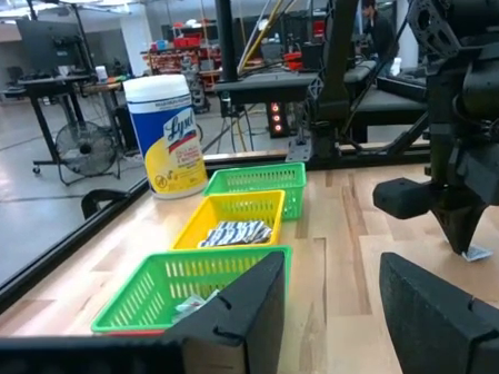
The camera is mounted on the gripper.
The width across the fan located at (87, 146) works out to 0.59 m.
